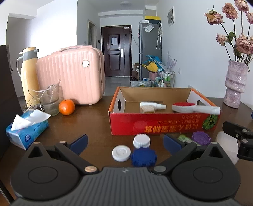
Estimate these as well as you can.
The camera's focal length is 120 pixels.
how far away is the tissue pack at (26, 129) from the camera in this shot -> 0.234 m
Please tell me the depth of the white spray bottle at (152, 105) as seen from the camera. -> 0.414 m
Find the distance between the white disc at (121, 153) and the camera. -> 0.239 m
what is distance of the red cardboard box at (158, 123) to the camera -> 0.283 m
